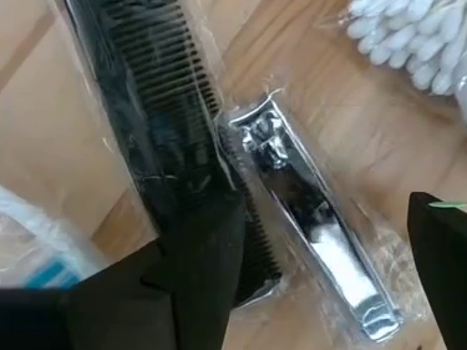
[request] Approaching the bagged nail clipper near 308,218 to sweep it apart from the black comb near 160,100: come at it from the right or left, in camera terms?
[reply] Left.
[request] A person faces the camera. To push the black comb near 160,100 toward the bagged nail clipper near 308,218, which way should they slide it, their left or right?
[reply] Left.
